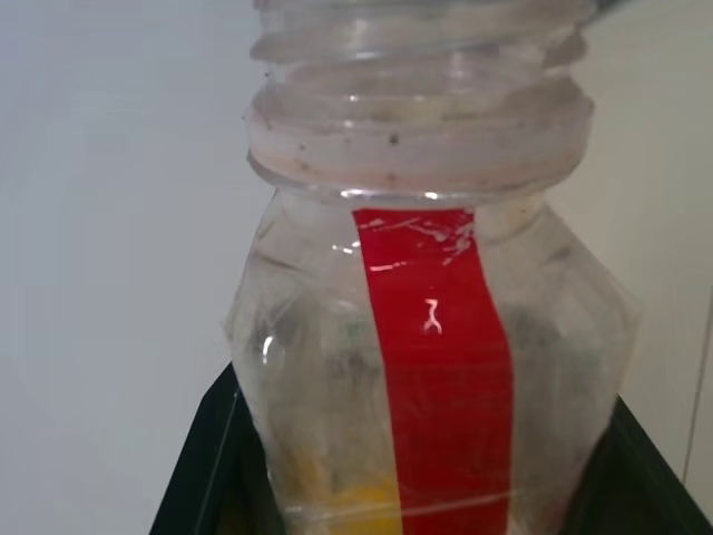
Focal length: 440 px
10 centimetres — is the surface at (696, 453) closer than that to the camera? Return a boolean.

False

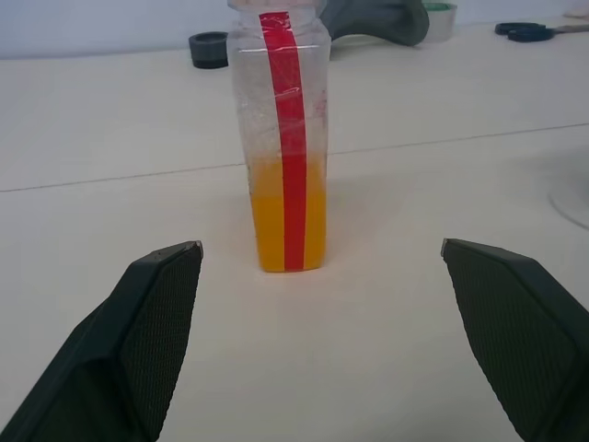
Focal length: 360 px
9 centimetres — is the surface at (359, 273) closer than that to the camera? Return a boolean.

False

